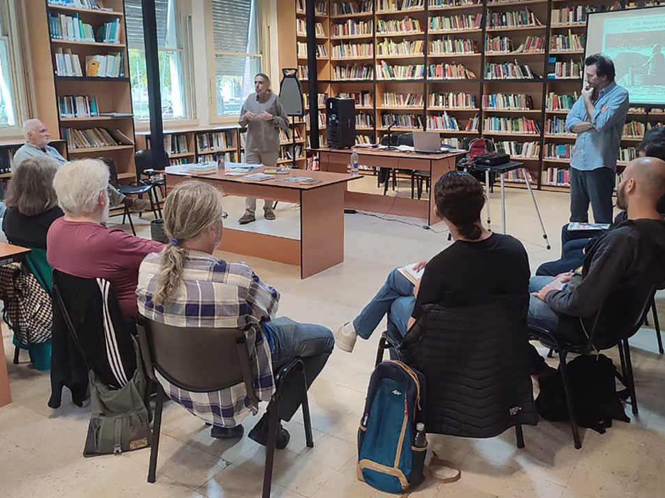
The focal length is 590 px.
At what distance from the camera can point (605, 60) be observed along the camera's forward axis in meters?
4.23

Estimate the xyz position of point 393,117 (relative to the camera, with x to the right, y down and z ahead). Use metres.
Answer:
(1.01, -2.17, 9.64)

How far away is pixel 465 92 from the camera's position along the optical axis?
8862mm

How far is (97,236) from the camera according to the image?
7.64ft

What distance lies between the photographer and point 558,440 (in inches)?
93.0

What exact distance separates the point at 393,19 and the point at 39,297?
7.95 metres

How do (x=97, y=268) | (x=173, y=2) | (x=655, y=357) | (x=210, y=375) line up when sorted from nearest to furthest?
(x=210, y=375), (x=97, y=268), (x=655, y=357), (x=173, y=2)

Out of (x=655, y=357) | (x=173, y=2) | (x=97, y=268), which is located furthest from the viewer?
(x=173, y=2)

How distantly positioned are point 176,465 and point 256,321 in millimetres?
792

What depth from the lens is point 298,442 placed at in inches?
94.9

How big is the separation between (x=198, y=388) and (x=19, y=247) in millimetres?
1427

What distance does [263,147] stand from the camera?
259 inches

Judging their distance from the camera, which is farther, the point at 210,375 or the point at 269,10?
the point at 269,10

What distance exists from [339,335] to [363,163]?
418 centimetres

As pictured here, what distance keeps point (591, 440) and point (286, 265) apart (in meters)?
2.95

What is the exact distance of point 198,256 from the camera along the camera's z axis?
1.89 meters

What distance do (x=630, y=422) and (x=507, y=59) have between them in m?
7.01

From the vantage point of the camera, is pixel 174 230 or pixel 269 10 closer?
pixel 174 230

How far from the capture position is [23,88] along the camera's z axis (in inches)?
242

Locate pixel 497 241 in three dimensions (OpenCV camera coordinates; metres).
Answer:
(0.57, -0.03, 2.00)

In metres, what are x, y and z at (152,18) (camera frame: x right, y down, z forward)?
(-1.91, -2.45, 6.28)

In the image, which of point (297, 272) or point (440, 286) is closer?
point (440, 286)

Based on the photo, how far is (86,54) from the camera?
661 centimetres
